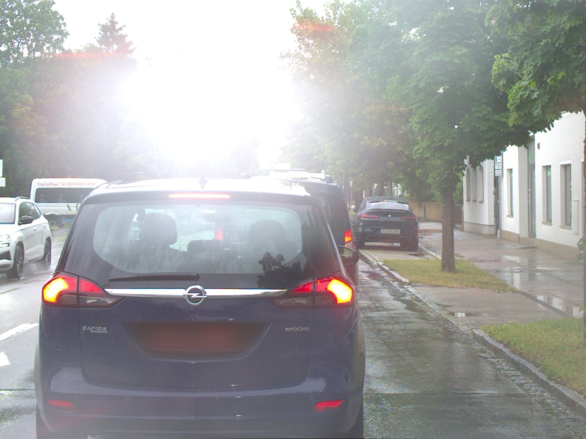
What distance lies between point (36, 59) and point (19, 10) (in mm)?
2157

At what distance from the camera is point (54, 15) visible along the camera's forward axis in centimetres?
5305

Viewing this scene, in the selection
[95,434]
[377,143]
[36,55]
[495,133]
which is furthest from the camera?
[36,55]

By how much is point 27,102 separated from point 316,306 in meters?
47.0

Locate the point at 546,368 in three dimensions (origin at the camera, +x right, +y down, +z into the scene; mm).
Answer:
(2180, 1279, 10777)

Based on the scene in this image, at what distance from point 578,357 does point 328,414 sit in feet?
18.7

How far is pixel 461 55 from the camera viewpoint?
73.8ft

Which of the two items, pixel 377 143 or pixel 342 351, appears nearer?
pixel 342 351

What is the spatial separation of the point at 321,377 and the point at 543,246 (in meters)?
31.0

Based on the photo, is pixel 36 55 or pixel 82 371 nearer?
pixel 82 371

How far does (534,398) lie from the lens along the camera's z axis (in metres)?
9.80

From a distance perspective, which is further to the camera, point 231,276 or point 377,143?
point 377,143

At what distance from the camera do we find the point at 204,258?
6305mm

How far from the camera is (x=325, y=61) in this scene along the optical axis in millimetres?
49452

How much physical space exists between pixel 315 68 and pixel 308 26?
5291 mm

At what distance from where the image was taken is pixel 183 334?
6269mm

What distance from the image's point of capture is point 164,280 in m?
6.27

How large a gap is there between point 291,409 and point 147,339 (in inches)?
31.4

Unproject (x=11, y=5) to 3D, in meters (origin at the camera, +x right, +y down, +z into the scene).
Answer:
(-11.66, -8.82, 52.10)

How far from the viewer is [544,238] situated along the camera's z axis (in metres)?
38.3

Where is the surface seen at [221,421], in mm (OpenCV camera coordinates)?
(-358, 1001, 6245)

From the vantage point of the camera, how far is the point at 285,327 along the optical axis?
6.29 meters

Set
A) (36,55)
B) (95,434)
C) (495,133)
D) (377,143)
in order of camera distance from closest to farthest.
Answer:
(95,434), (495,133), (377,143), (36,55)
